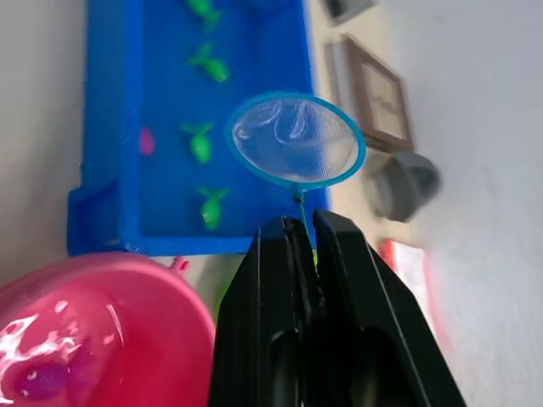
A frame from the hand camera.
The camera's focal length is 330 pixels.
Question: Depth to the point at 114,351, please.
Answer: Around 195 millimeters.

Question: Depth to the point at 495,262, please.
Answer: Around 628 millimeters.

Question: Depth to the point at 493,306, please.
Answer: Around 625 millimeters.

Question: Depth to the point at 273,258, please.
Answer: Around 70 millimeters.

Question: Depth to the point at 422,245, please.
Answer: Around 697 millimeters.

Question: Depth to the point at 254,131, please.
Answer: Around 190 millimeters.

